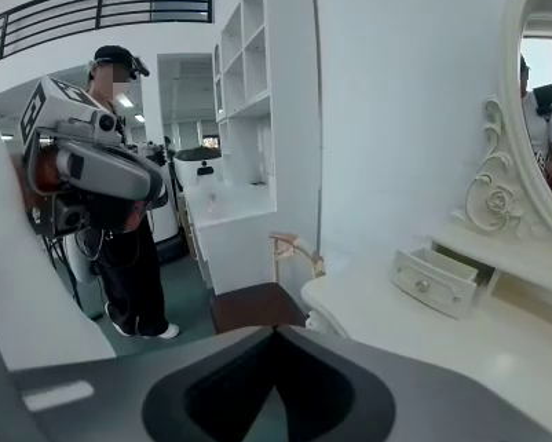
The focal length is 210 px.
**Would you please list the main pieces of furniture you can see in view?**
Dressing table, chair, shelving unit, mirror

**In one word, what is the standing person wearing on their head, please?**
Cap

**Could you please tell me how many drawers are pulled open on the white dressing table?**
One drawer

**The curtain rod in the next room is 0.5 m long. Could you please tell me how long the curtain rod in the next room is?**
0.5 m

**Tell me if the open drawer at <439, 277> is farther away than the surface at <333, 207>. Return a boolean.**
false

